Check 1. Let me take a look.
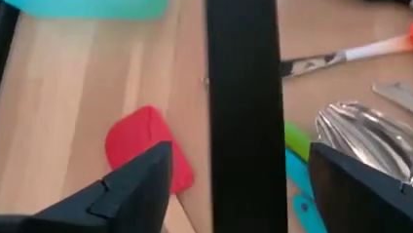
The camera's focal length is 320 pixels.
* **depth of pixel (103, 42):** 33.1 cm
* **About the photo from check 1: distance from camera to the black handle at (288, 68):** 28.7 cm
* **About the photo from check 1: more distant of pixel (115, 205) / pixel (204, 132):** pixel (204, 132)
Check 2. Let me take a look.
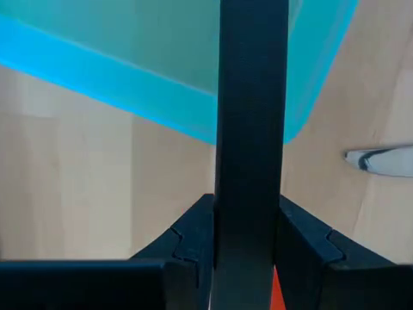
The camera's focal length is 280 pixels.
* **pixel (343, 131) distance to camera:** 15.1 cm
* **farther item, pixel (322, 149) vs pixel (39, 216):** pixel (39, 216)
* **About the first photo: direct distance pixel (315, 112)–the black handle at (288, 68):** 4.6 cm
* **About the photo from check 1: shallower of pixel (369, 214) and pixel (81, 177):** pixel (369, 214)
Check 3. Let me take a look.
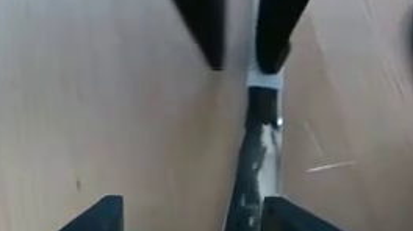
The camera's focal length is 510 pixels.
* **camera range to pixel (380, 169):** 13.7 cm
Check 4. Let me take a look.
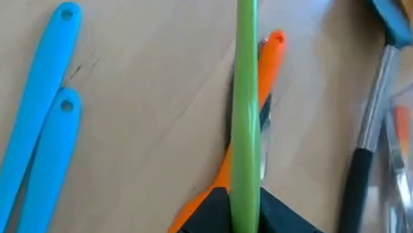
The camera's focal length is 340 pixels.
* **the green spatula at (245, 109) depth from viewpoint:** 8.8 cm
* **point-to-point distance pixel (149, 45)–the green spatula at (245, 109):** 13.5 cm
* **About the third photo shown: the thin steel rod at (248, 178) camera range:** 13.2 cm
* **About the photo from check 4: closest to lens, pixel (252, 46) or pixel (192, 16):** pixel (252, 46)
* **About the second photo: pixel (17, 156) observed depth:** 17.7 cm
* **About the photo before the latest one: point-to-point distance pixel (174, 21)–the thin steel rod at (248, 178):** 5.4 cm
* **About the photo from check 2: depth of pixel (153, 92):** 15.6 cm
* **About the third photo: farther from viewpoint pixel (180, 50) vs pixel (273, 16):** pixel (180, 50)
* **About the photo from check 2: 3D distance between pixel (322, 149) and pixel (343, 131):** 1.5 cm
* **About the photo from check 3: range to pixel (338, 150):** 13.9 cm
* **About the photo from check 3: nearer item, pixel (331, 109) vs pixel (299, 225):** pixel (299, 225)
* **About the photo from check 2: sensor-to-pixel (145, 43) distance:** 15.0 cm
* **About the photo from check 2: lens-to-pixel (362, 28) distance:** 13.6 cm
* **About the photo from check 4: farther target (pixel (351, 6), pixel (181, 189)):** pixel (351, 6)
